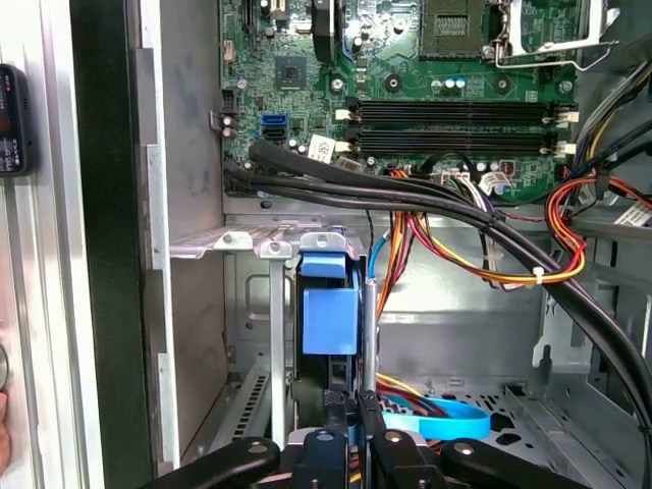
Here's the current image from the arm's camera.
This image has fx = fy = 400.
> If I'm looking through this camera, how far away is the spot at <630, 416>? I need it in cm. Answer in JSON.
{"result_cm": 22.3}
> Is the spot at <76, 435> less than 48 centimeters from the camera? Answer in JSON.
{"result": true}
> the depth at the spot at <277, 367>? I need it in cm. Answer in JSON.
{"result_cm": 16.5}
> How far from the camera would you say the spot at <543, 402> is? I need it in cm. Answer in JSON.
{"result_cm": 30.5}
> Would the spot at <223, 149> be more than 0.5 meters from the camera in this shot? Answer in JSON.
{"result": false}
